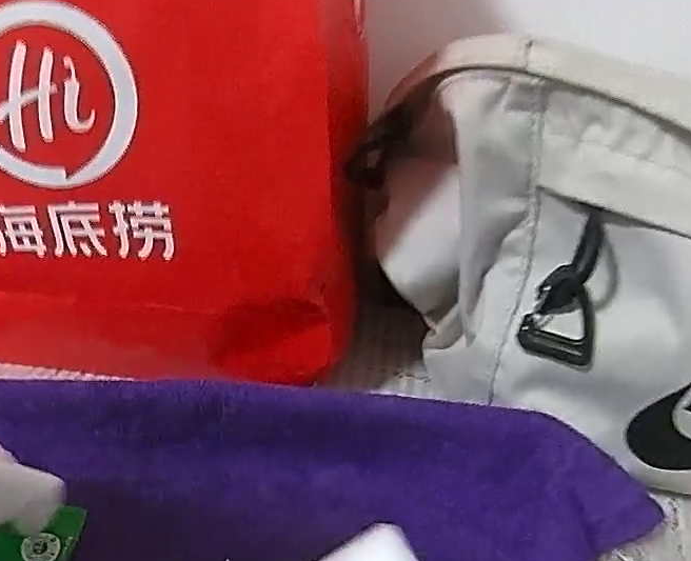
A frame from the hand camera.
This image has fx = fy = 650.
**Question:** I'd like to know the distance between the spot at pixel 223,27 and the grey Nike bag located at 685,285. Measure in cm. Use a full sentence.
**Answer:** In the real scene, the spot at pixel 223,27 and the grey Nike bag located at 685,285 are separated by 19.7 centimetres, point to point.

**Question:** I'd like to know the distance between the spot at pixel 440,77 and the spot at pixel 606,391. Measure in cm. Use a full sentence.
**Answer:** In the real scene, the spot at pixel 440,77 and the spot at pixel 606,391 are separated by 14.4 centimetres, point to point.

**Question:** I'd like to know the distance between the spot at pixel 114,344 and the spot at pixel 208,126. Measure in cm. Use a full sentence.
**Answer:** In the real scene, the spot at pixel 114,344 and the spot at pixel 208,126 are separated by 12.7 centimetres, point to point.

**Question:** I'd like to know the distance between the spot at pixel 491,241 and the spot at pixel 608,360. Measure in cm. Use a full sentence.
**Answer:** In the real scene, the spot at pixel 491,241 and the spot at pixel 608,360 are separated by 6.9 centimetres, point to point.

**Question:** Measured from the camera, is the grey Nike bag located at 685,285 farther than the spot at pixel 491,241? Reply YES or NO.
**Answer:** NO

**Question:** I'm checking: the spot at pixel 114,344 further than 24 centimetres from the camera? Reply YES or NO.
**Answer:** YES

